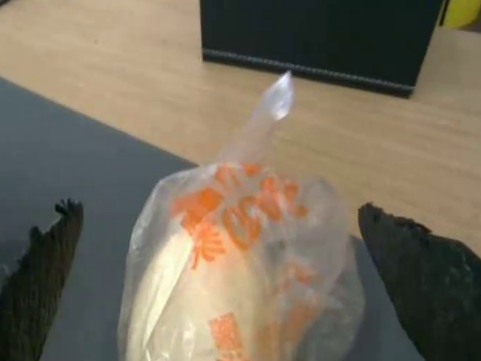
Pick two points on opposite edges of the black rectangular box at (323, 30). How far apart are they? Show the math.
Real size ~ 20.4 cm
Endpoints: (201, 30), (432, 30)
Size in pixels = 432 - 201 = 231 px
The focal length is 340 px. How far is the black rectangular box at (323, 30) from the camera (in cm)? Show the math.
Depth = focal length * real size / size in pixels = 340 * 20.4 / 231 = 30.0 cm
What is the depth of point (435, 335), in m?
0.090
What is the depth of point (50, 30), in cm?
42.5
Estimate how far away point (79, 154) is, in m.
0.286
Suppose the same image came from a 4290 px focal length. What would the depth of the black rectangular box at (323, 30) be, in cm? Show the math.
Depth = focal length * real size / size in pixels = 4290 * 20.4 / 231 = 378.9 cm
